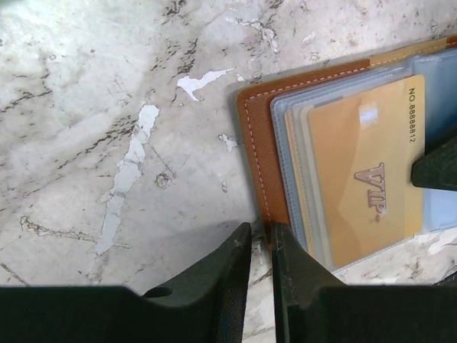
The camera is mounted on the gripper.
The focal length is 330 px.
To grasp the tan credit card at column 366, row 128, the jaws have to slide right.
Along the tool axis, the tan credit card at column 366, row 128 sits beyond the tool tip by 28 mm.
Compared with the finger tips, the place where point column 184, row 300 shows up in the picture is lower.
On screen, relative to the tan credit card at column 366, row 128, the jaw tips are lower.
